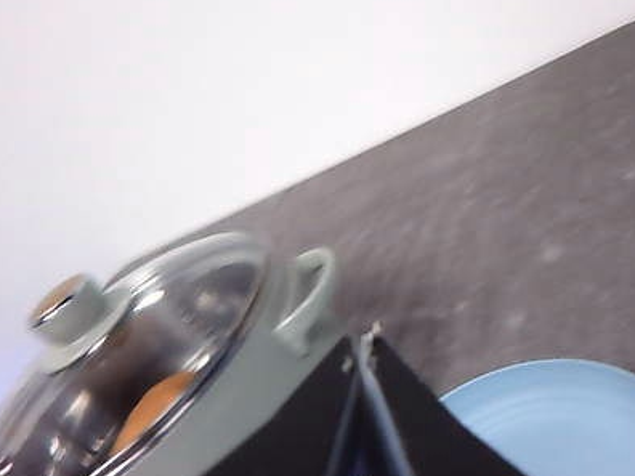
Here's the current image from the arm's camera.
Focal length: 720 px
Tell me how much more distant pixel <220, 103> is than pixel <614, 53>.
[1] 63 mm
[2] 31 mm
[3] 253 mm
[4] 126 mm

[3] 253 mm

Out of pixel <287, 194> and pixel <412, 305>, which is closer in?
[1] pixel <412, 305>
[2] pixel <287, 194>

[1] pixel <412, 305>

At what distance from the camera does pixel <629, 28> appear?
[1] 176 mm
[2] 354 mm
[3] 713 mm
[4] 1434 mm

[3] 713 mm

